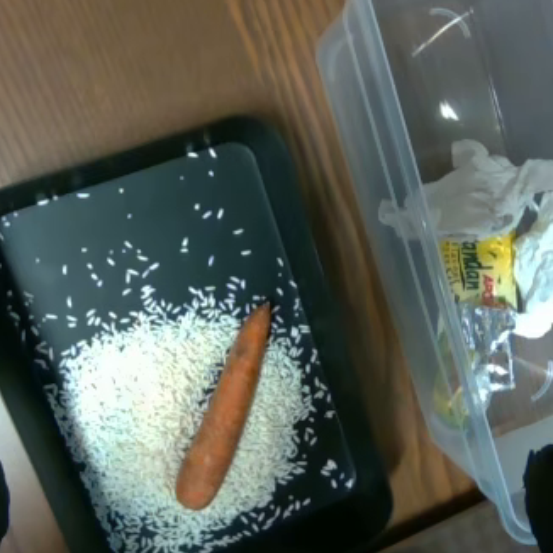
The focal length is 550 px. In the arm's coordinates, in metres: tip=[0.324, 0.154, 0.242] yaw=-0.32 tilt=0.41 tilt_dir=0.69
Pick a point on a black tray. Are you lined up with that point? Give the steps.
Black tray: pixel (26, 229)
Going straight down, the gripper lands at: (166, 291)
Error right in the image ≈ -0.080 m
Error up in the image ≈ 0.037 m
Image right, in the arm's axes = (cos(yaw), sin(yaw)) = (cos(-0.32), sin(-0.32)) = (0.949, -0.315)
Image up, in the arm's axes = (-sin(yaw), cos(yaw)) = (0.315, 0.949)
Move = error right * image right + error up * image up = -0.080 * (0.949, -0.315) + 0.037 * (0.315, 0.949) = (-0.064, 0.060) m
New position = tip + move = (0.324, 0.154) + (-0.064, 0.060) = (0.260, 0.214) m
Length of the move = sqrt((-0.064)^2 + 0.060^2) = 0.088 m
Lined up (within 0.02 m)? 0.088 >= 0.02, so no
